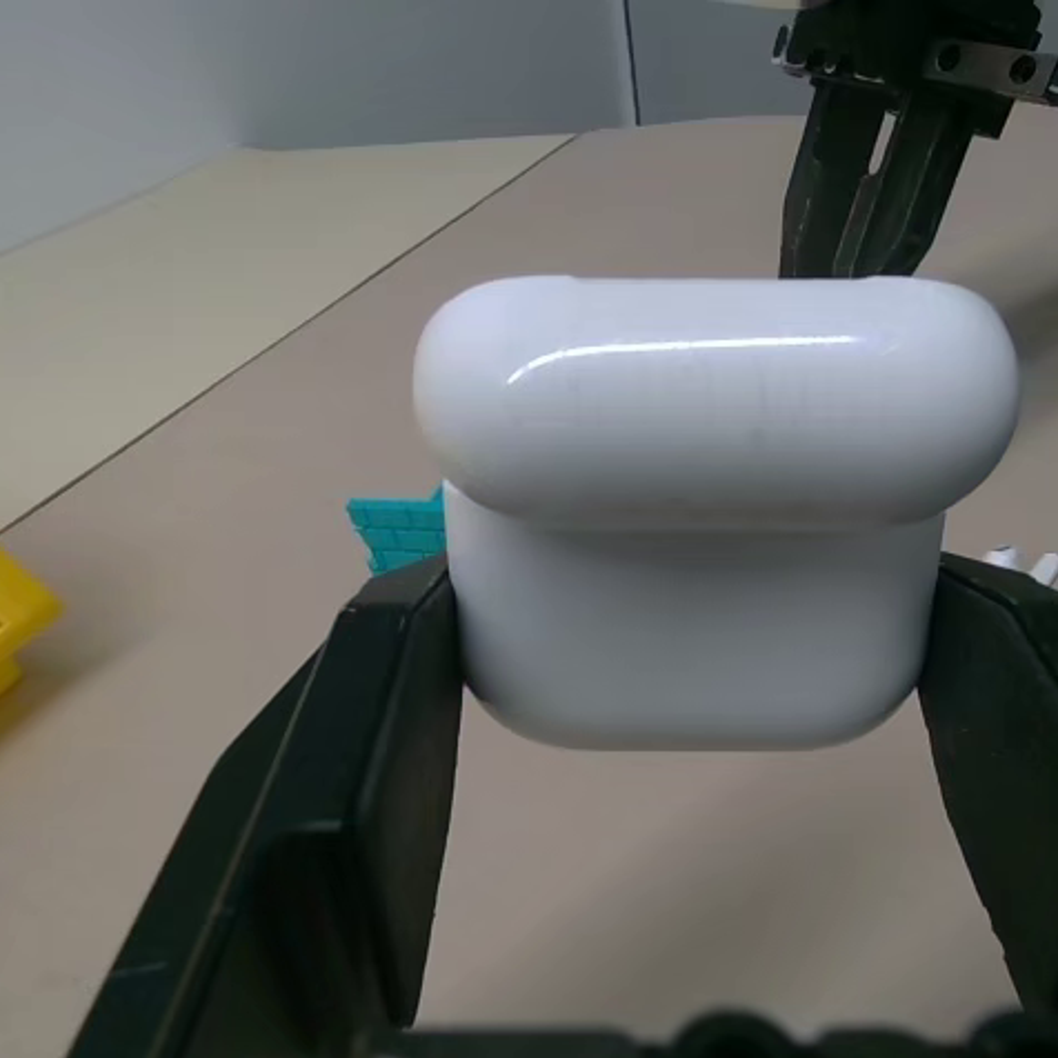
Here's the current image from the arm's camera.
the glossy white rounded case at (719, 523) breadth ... 45 millimeters
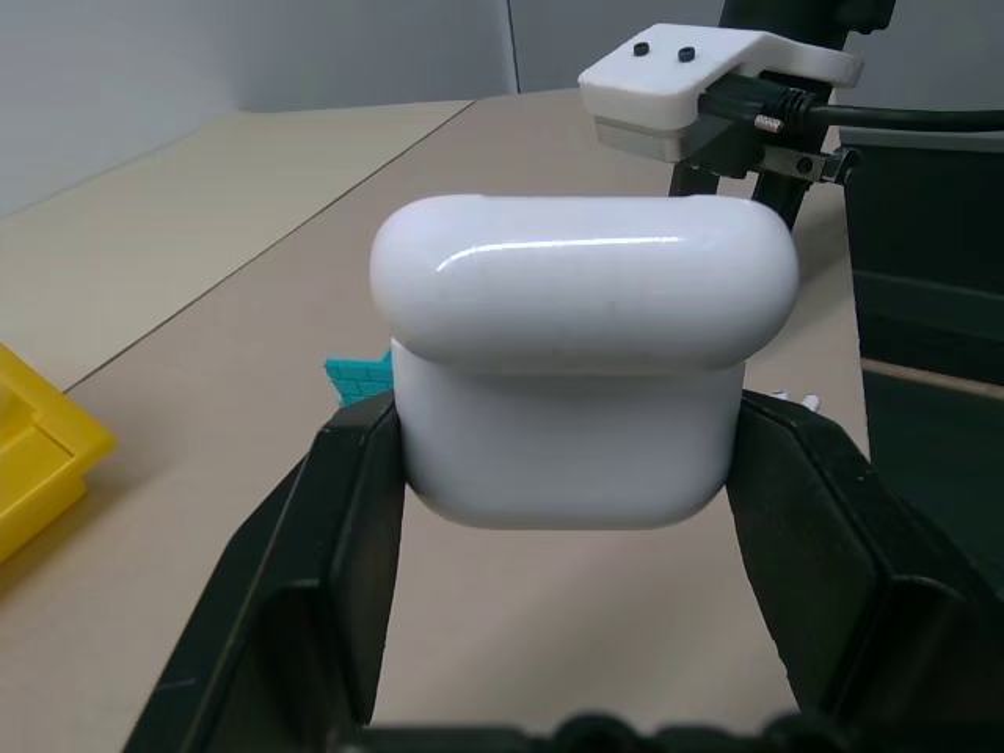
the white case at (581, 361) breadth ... 45 millimeters
